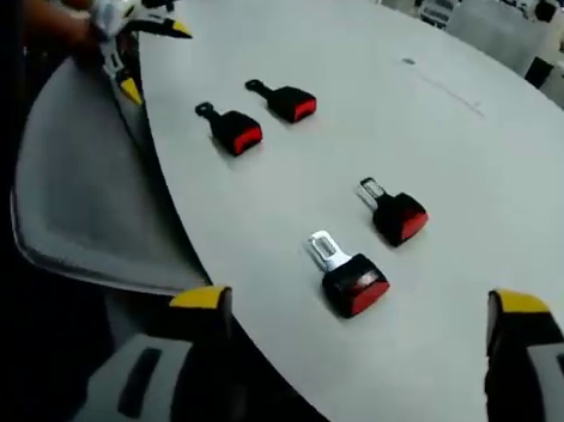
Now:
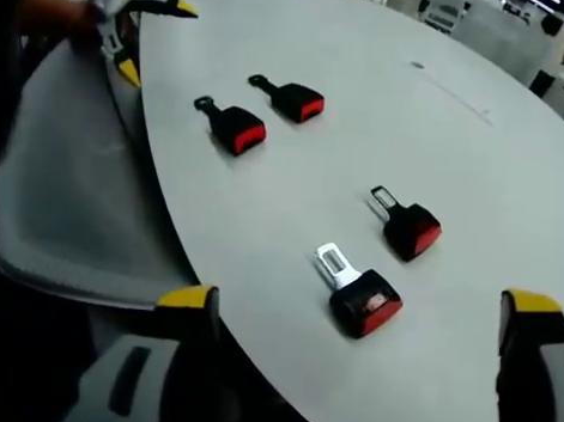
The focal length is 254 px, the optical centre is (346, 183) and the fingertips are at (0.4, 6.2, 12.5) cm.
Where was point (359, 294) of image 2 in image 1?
[349, 276]
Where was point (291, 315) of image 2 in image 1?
[287, 296]
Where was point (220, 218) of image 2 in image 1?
[223, 213]
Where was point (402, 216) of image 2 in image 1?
[390, 205]
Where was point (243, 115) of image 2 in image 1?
[241, 118]
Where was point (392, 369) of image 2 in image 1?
[381, 348]
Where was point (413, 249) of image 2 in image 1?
[400, 234]
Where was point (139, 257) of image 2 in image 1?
[151, 246]
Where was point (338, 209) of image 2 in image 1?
[330, 202]
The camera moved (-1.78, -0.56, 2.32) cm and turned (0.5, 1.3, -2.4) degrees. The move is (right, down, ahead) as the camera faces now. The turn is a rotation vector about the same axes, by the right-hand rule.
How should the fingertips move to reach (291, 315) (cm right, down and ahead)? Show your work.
Same point in image 1: (287, 296)
Lens distortion: too large to triangulate
Depth ~ 19.5 cm
Right of the camera ~ -4.8 cm
Down from the camera ~ 11.4 cm
From the fingertips = (right, down, depth) - fingertips = (-4.8, 11.4, 19.5) - (0.4, 6.2, 12.5) = (-5.2, 5.2, 7.0) cm
Would the fingertips close on that exact spot? no
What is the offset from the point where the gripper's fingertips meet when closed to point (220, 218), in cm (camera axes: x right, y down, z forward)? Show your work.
Same point in image 1: (223, 213)
Lens distortion: too large to triangulate
Depth ~ 23.5 cm
Right of the camera ~ -12.8 cm
Down from the camera ~ 3.6 cm
From the fingertips = (right, down, depth) - fingertips = (-12.8, 3.6, 23.5) - (0.4, 6.2, 12.5) = (-13.2, -2.6, 11.0) cm
Would the fingertips close on that exact spot? no
